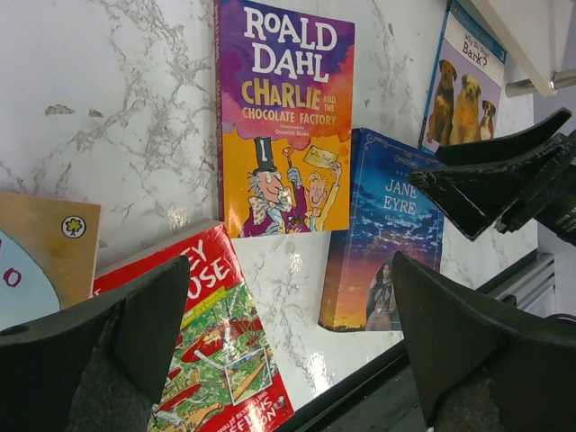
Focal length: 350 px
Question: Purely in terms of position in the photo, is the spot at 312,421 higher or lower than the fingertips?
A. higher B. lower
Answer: B

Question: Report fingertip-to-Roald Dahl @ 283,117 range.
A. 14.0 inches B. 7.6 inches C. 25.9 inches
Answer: B

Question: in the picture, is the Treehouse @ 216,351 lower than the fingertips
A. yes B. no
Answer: A

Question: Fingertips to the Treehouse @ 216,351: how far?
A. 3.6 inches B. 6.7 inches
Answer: B

